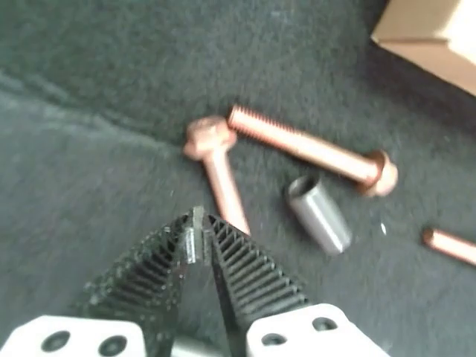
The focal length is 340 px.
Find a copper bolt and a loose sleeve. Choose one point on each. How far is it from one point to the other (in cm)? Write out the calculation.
Copper bolt: at (217, 167), depth ≈ 12.3 cm
Loose sleeve: at (320, 214), depth ≈ 12.8 cm
Offset in the image plane ≈ 4.3 cm
Depth offset = 12.8 − 12.3 = 0.5 cm
Straight-line distance = √(offset in the image plane² + depth offset²) = √(4.3² + 0.5²) = 4.3 cm
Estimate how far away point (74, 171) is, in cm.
12.7
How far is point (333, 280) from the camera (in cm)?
15.5
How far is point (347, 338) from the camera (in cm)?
7.3
